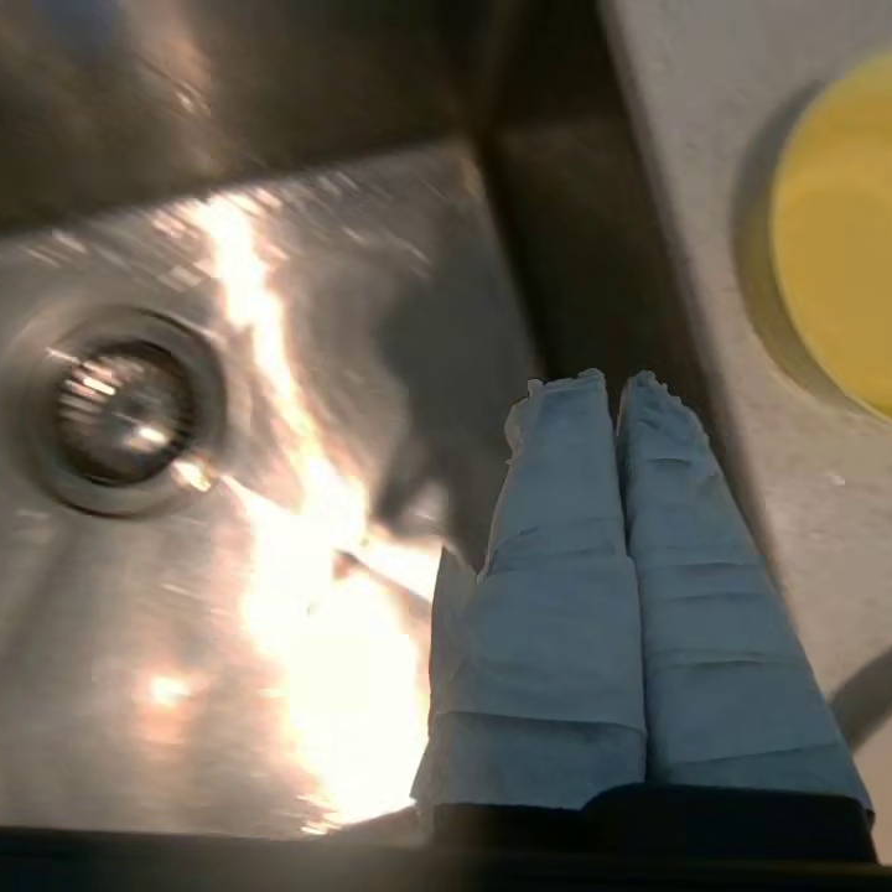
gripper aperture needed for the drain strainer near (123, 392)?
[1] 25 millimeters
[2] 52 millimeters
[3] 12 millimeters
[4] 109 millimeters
4

